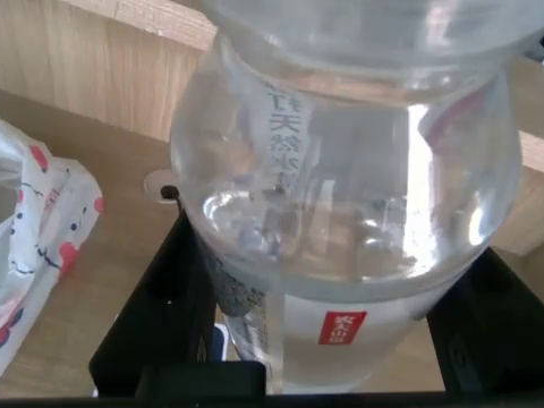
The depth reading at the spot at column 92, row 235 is 38.1 centimetres.
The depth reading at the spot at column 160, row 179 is 45.1 centimetres.
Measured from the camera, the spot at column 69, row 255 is 35.5 centimetres away.
